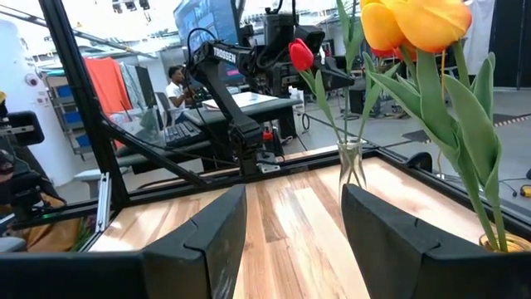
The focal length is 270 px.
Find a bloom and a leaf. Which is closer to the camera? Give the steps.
Bloom: pixel (301, 55), depth ≈ 43.2 cm
Leaf: pixel (479, 138), depth ≈ 17.8 cm
Compare the depths: 17.8 < 43.2
Closer: leaf
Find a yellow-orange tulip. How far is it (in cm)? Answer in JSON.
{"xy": [428, 22], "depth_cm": 15.6}
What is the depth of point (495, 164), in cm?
18.1
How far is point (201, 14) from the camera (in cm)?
134.9
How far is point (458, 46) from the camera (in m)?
0.162
